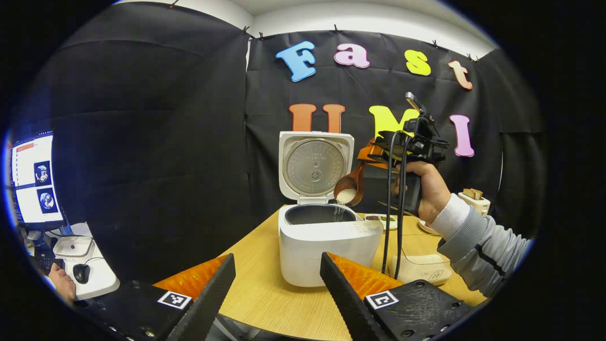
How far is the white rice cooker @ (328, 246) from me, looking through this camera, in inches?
The camera is 12.5 in from the white rice cooker @ (328, 246).
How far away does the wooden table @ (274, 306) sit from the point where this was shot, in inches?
Approximately 11.1 in.
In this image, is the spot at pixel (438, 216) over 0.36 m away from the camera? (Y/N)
N
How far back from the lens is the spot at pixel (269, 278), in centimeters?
Roughly 38.9 cm from the viewpoint.
